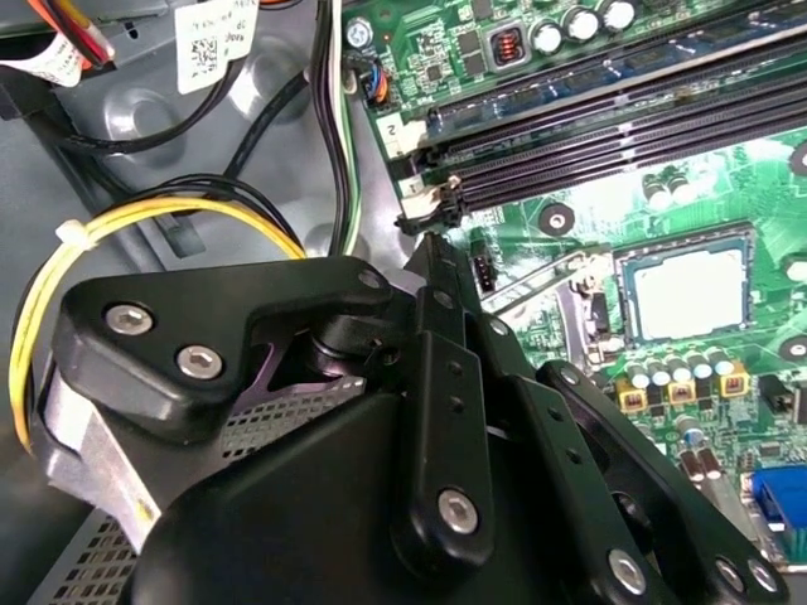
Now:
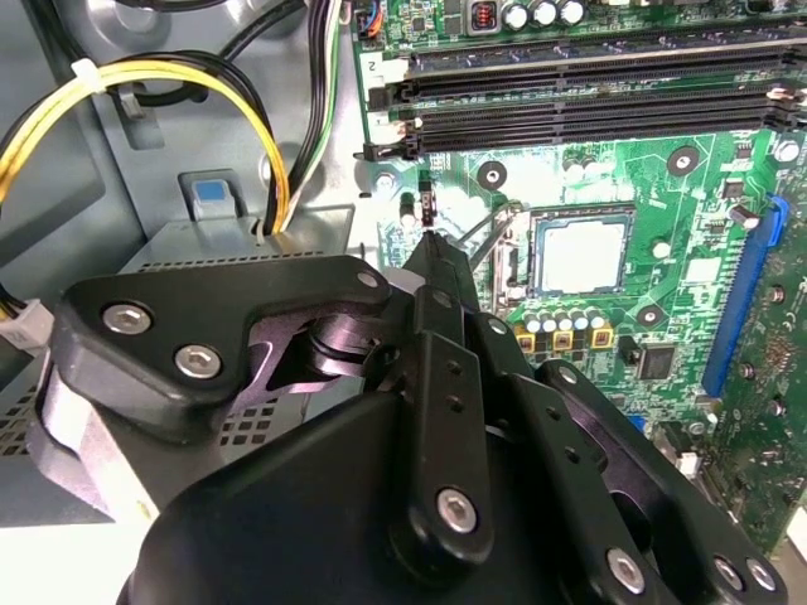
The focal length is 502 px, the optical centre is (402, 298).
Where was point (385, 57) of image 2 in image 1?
[404, 117]
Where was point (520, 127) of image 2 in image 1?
[579, 163]
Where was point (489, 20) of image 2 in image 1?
[516, 50]
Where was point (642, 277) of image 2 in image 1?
[778, 305]
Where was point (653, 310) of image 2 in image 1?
[802, 341]
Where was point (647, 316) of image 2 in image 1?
[794, 350]
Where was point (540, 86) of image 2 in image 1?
[595, 109]
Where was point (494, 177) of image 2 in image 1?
[560, 221]
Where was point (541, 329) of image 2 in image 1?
[651, 383]
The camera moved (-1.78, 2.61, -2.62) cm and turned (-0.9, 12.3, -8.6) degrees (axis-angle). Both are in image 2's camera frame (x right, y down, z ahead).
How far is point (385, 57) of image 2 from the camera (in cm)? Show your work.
Match in image 1: (404, 117)
Lens distortion: small
Without the rotation = (404, 117) rotated by (0.9, -12.3, 8.6) degrees = (323, 99)
Parallax in x = 323 - 385 = -62 px
Pixels from centre = 323 - 402 = -79 px
Depth = (focal length * move right - pixels from centre * move ahead) / parallax = (502 * (-1.78) - (-79) * (-2.62)) / (-62) = (-893.56 - 206.98) / (-62) = -1100.54 / (-62) = 17.8 cm
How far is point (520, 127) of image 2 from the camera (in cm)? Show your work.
Match in image 1: (579, 163)
Lens distortion: small
Without the rotation = (579, 163) rotated by (0.9, -12.3, 8.6) degrees = (483, 181)
Parallax in y = 181 - 127 = 54 px
Pixels from centre = 181 - 298 = -117 px
Depth = (focal length * move down - pixels from centre * move ahead) / parallax = (502 * 2.61 - (-117) * (-2.62)) / 54 = (1310.22 - 306.54) / 54 = 1003.68 / 54 = 18.6 cm
